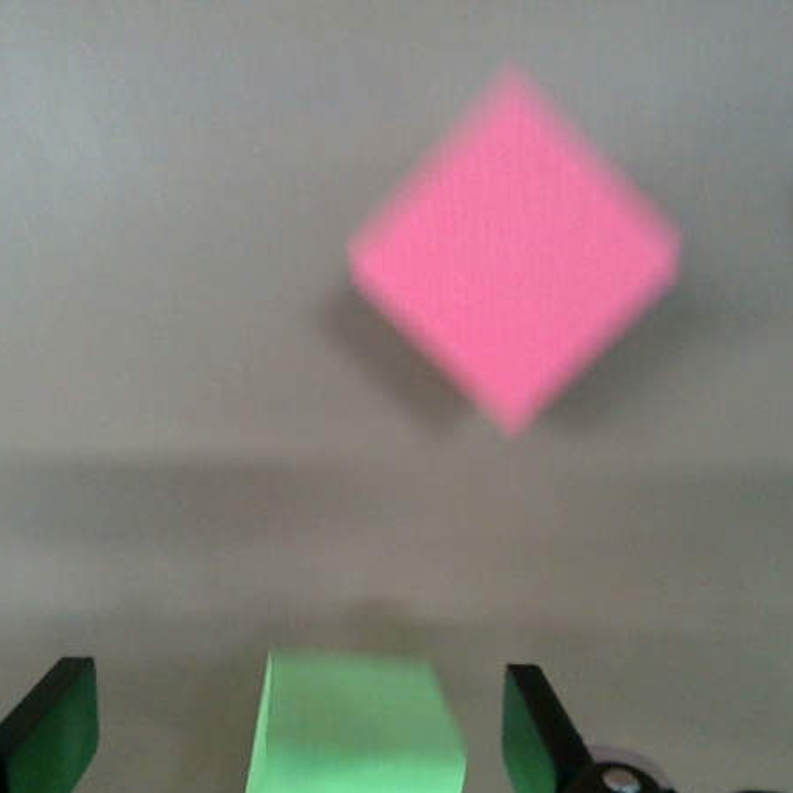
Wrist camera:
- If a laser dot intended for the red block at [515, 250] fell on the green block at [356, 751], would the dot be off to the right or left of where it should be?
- Left
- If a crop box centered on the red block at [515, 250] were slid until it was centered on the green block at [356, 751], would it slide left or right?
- Left
